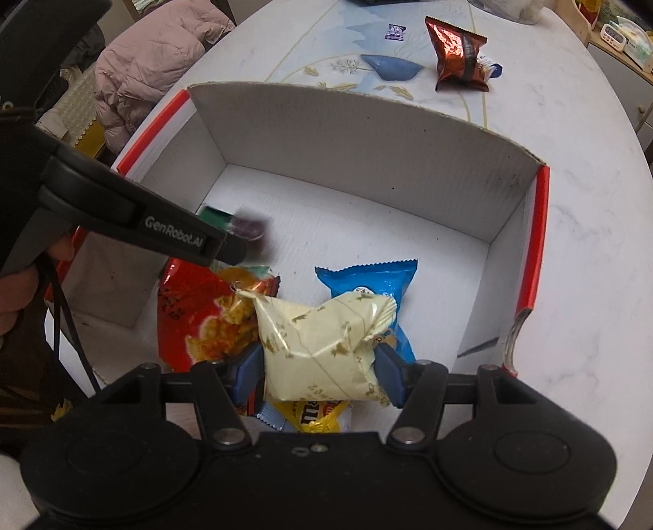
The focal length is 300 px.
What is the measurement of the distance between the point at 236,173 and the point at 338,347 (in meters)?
0.237

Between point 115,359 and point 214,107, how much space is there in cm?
21.4

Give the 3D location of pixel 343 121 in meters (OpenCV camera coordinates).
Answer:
(0.016, -0.107, 0.188)

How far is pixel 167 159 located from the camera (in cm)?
21.9

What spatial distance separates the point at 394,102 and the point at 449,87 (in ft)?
0.776

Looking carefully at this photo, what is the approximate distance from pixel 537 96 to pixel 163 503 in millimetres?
510

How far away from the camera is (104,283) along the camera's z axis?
20.4cm

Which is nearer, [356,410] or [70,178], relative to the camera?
[70,178]

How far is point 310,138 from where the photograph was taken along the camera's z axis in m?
0.216

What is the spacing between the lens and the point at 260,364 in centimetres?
12.2

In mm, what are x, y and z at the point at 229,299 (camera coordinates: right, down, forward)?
(-51, 12, 165)

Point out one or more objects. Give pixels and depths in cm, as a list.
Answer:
- red snack bag [196, 309]: 16.1 cm
- copper-red foil packet [458, 53]: 25.8 cm
- blue pouch [367, 277]: 19.6 cm
- marbled tabletop [571, 183]: 23.6 cm

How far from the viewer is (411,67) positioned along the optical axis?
328 mm

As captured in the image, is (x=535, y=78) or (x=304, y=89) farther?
(x=535, y=78)

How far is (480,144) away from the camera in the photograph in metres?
0.150

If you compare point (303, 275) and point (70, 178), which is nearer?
point (70, 178)

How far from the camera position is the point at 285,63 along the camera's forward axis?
366 millimetres

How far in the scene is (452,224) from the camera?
0.763 ft
